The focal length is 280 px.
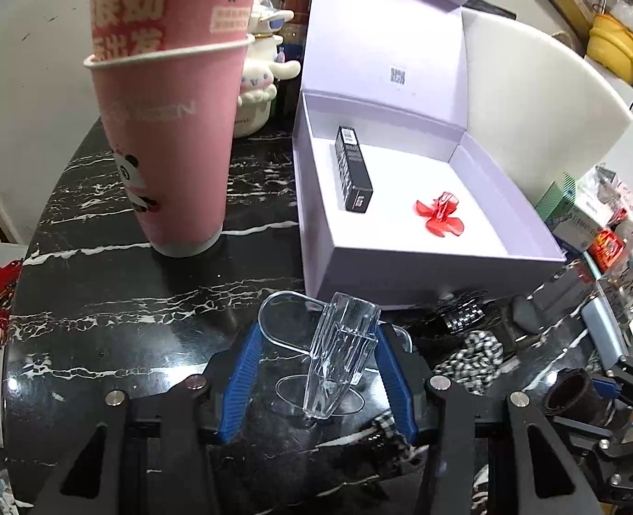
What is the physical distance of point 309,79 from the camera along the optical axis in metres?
0.261

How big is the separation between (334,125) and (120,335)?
0.291 m

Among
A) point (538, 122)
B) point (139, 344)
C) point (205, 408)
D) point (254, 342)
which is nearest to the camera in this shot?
point (205, 408)

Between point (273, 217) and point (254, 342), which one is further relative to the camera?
point (273, 217)

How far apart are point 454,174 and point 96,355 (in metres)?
0.414

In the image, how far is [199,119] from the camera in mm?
106

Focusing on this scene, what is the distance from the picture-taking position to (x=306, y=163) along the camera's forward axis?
0.684 ft

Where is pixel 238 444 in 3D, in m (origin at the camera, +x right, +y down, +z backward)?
(-0.038, 0.093, -0.114)

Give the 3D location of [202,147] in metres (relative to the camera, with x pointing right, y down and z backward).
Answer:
(-0.055, -0.053, -0.121)

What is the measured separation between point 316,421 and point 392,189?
22.3 centimetres

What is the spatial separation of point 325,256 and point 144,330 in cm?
11.4

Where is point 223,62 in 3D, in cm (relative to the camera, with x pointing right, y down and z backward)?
(-3.9, -8.1, -9.2)

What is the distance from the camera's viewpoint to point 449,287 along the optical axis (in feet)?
0.568

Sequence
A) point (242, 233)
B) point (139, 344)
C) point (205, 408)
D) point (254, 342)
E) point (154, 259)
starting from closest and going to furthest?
point (205, 408) → point (254, 342) → point (139, 344) → point (154, 259) → point (242, 233)

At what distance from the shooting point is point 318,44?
0.251m

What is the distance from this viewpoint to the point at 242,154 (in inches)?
10.58

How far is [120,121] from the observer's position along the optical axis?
9.0cm

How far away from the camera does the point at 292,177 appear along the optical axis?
0.257 m

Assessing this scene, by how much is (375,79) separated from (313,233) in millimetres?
225

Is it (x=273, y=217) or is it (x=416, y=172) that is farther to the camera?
(x=416, y=172)

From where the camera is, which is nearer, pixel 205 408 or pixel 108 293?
pixel 205 408

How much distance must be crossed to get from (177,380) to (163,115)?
0.426 feet

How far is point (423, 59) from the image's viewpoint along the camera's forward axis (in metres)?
0.274
